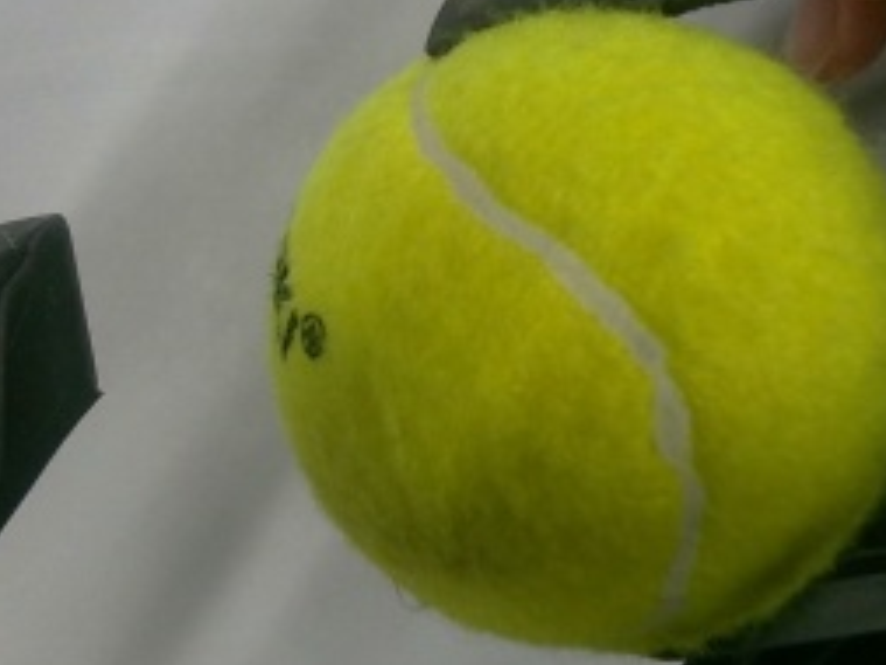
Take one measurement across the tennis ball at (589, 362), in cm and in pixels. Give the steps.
Actual span ≈ 5.6 cm
Opposite edges: (528, 638), (665, 23)
Apparent span = sqrt((665 - 528)^2 + (638 - 23)^2) = 630 px
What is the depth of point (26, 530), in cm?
16.0
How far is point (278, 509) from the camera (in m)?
0.170
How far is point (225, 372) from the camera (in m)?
0.162
